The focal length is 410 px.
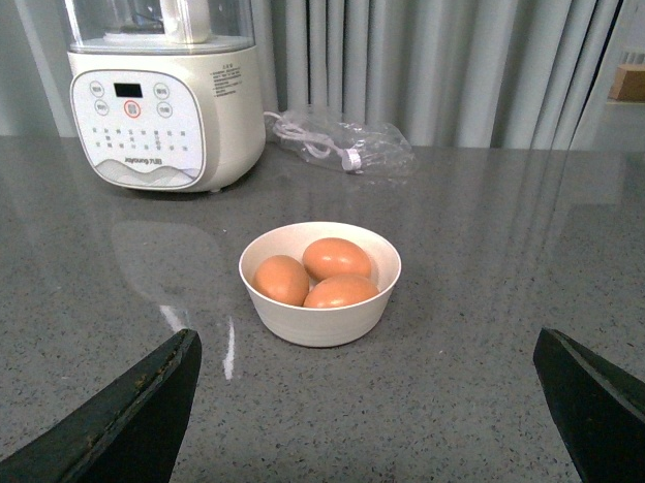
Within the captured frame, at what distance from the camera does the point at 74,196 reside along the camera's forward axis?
0.522 meters

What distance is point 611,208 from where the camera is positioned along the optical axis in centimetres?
48.7

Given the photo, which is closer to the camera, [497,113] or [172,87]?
[172,87]

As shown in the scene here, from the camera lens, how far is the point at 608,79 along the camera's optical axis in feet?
2.091

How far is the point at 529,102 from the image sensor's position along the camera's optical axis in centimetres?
67.0

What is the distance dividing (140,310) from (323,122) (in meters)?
0.410

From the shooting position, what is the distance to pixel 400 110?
720 mm

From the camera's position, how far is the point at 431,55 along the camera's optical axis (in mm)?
647

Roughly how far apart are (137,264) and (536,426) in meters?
0.342

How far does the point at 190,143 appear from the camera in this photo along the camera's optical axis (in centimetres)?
45.2

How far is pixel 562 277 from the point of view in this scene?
0.362 metres

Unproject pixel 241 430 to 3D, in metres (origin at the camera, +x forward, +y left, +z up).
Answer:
(0.231, 0.046, -0.108)

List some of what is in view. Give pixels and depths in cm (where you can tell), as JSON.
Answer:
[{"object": "clear bag", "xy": [340, 146]}, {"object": "white bowl", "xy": [320, 321], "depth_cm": 26.0}]

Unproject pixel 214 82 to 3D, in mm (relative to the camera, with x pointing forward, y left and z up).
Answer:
(444, 116, 172)

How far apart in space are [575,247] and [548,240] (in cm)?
2.5

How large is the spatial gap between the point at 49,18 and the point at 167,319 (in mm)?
622

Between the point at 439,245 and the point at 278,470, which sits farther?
the point at 439,245

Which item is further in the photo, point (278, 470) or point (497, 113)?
point (497, 113)
